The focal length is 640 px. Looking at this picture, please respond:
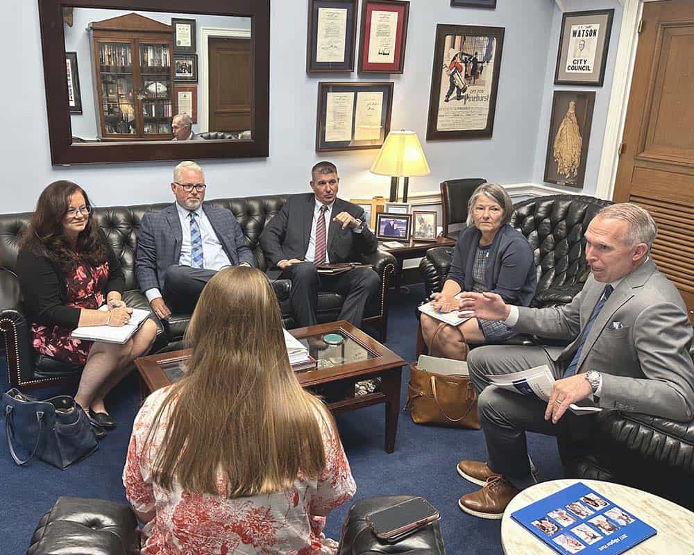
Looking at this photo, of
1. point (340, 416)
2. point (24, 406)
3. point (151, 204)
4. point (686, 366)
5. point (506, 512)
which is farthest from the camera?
point (151, 204)

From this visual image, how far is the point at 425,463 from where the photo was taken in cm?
285

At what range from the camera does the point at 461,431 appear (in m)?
3.12

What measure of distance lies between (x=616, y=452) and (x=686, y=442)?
9.0 inches

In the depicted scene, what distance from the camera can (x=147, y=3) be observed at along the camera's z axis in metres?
3.62

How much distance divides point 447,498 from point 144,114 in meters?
2.76

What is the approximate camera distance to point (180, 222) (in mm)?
3637

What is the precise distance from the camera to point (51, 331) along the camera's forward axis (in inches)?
119

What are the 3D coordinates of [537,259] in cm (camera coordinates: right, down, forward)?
(124, -11, 414)

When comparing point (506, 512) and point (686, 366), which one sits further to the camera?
point (686, 366)

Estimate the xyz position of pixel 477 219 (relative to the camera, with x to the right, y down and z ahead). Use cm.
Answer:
(68, -30, 335)

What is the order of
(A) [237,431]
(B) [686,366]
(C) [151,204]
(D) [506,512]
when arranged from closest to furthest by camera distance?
(A) [237,431] → (D) [506,512] → (B) [686,366] → (C) [151,204]

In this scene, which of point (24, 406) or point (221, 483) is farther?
point (24, 406)

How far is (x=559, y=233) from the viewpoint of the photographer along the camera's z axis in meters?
4.11

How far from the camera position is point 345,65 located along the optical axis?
4.35 metres

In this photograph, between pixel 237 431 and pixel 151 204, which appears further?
pixel 151 204

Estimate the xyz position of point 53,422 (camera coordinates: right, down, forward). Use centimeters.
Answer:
(-123, 61, 267)

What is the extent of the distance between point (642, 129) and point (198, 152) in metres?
3.11

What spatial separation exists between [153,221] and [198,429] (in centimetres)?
254

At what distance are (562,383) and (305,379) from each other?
1.01 m

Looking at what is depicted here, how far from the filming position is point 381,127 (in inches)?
182

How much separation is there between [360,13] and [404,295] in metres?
2.05

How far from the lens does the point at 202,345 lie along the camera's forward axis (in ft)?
4.31
